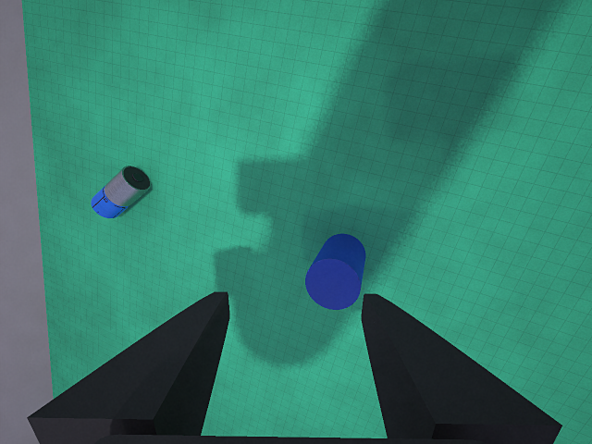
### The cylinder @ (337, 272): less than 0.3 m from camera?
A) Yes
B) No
A

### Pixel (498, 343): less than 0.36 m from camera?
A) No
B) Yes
B

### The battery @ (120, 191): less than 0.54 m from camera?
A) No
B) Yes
B

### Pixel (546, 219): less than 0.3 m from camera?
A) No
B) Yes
B

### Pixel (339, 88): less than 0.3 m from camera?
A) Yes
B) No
A

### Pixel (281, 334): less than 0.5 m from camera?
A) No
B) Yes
B

